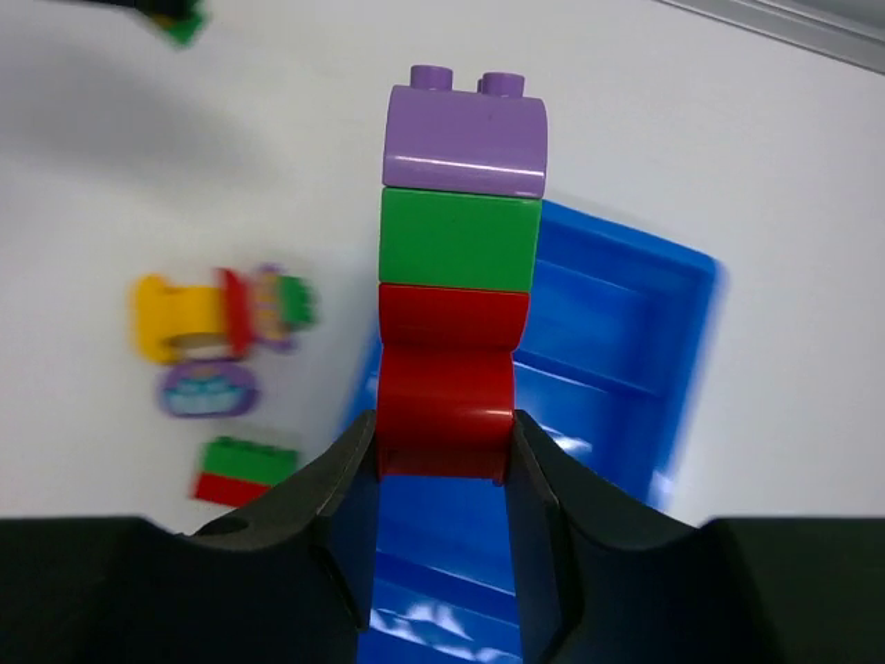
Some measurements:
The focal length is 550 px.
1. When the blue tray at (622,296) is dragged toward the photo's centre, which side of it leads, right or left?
Left
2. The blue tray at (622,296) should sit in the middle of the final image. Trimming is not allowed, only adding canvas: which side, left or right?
Right
